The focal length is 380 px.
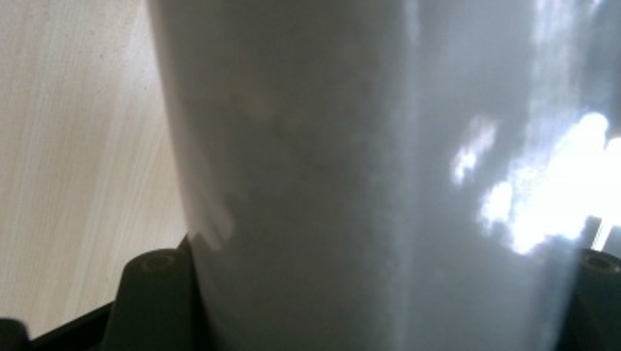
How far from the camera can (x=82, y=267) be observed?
0.767 ft

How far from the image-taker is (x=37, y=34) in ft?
0.53

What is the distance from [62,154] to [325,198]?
18.9 centimetres

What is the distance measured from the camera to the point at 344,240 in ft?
0.18

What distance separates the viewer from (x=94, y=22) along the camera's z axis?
0.19m

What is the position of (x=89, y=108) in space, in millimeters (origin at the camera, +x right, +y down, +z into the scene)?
(-117, -36, 203)

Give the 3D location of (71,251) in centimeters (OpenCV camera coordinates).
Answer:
(-13.6, 4.3, 22.0)

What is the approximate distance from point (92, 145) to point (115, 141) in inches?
0.78

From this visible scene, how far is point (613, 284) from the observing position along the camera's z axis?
66 mm

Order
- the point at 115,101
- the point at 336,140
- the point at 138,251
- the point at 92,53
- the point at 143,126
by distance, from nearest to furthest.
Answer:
the point at 336,140 → the point at 92,53 → the point at 115,101 → the point at 143,126 → the point at 138,251

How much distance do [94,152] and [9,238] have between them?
2.38 inches

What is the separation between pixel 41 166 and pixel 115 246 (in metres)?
0.10

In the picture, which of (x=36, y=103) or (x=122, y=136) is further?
(x=122, y=136)

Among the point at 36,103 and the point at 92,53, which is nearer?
the point at 36,103

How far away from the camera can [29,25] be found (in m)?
0.16

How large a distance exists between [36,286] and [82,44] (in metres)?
0.13

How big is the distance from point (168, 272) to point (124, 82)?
0.623 feet

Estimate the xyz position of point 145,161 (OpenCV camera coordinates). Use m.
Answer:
(-0.117, -0.010, 0.274)

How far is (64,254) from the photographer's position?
0.21m

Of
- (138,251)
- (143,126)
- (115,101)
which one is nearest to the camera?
(115,101)

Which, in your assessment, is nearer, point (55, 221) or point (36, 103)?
point (36, 103)

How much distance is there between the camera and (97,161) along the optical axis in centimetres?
22.2

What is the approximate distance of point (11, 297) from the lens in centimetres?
18.6
